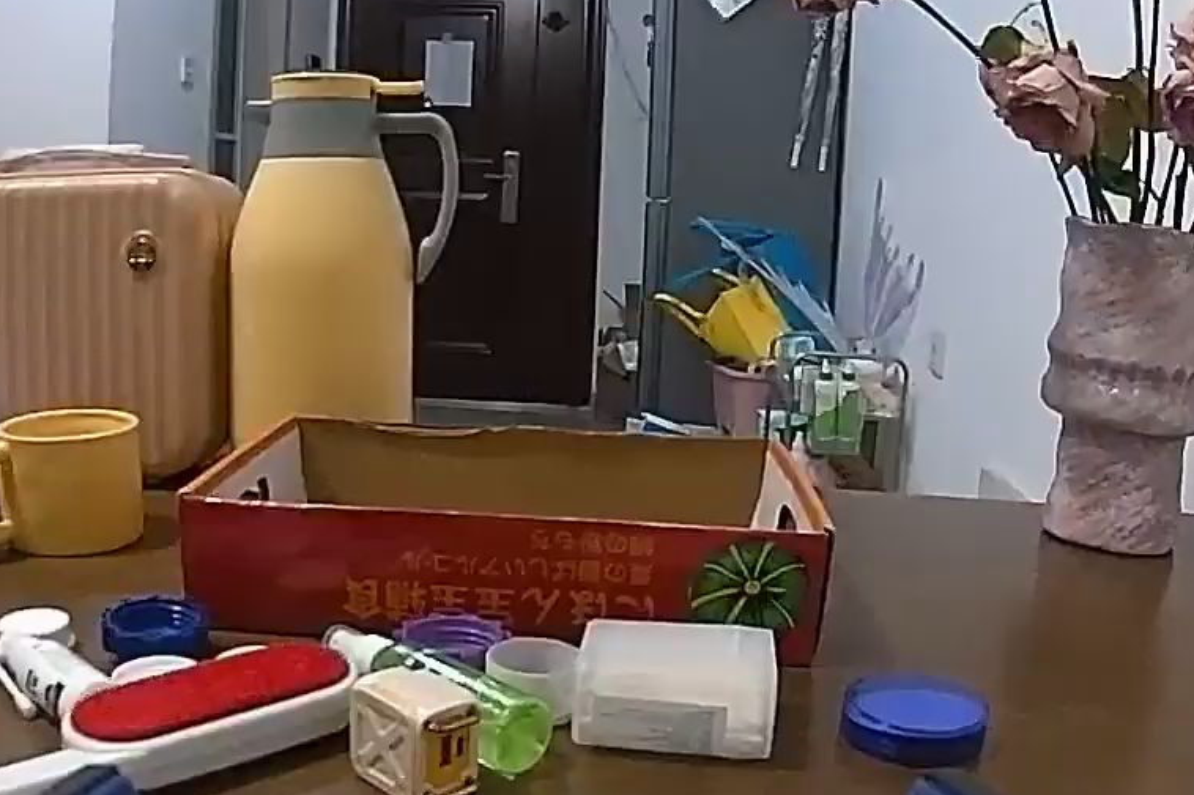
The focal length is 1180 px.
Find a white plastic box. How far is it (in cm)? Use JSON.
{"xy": [676, 690], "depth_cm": 47.6}
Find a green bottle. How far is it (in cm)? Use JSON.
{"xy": [495, 701], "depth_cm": 46.9}
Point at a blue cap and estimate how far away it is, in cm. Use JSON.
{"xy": [156, 627], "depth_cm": 56.8}
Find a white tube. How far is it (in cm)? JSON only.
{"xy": [46, 674], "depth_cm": 47.4}
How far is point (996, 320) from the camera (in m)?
1.79
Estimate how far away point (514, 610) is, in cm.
58.1
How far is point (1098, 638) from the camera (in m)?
0.63
